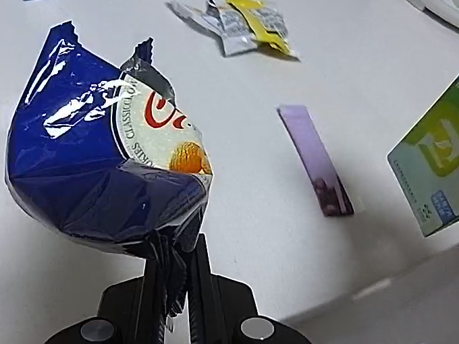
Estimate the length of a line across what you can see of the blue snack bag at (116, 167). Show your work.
True span ≈ 5.3 cm
Opposite edges: (7, 144), (208, 188)
Span in pixels = √((208 - 7)² + (188 - 144)²) = 206 px
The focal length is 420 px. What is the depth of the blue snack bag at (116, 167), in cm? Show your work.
Distance = focal length × true span / span in pixels = 420 × 5.3 / 206 = 10.8 cm
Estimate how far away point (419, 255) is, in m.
0.266
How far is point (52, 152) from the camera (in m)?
0.100
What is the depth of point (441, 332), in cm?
107.2
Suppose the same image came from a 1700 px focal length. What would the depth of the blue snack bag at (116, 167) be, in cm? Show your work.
Distance = focal length × true span / span in pixels = 1700 × 5.3 / 206 = 43.7 cm
